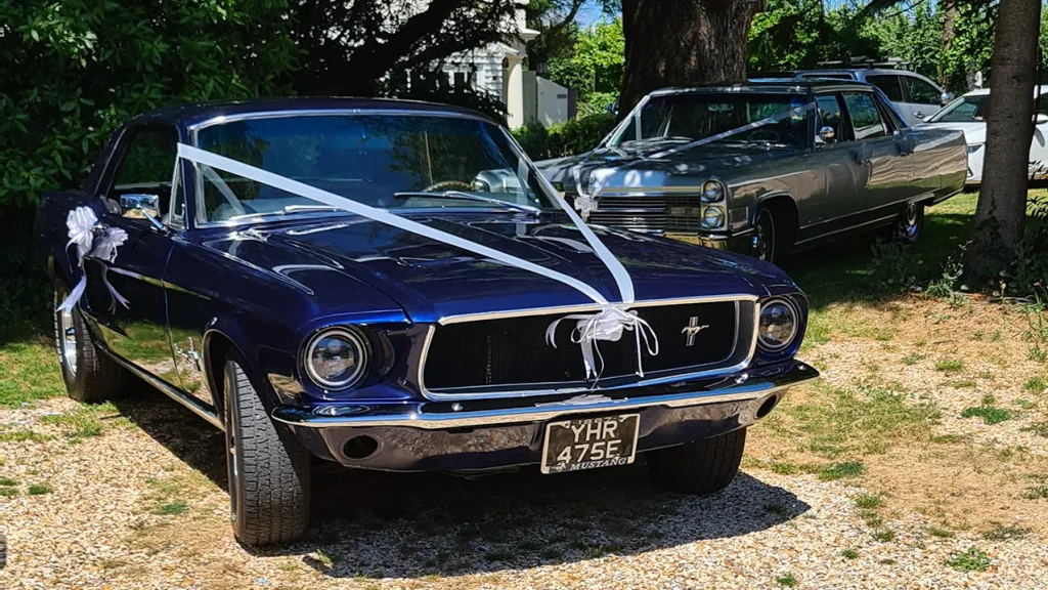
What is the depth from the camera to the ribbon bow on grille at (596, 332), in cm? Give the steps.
Opposite edges: (546, 341), (658, 342)
Real span across the view ≈ 37.1 cm
Span in pixels = √((658 - 546)² + (342 - 341)²) = 112 px
Focal length ≈ 1280 px
Depth = focal length × real span / span in pixels = 1280 × 37.1 / 112 = 424.0 cm
